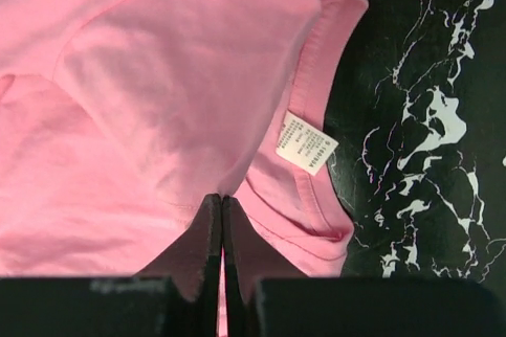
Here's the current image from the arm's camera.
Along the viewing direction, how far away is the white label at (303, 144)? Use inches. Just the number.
11.0
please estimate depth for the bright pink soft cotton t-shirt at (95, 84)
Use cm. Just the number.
25.5
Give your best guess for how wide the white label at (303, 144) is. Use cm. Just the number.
3.7
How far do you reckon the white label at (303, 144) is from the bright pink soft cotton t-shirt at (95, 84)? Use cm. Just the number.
14.1
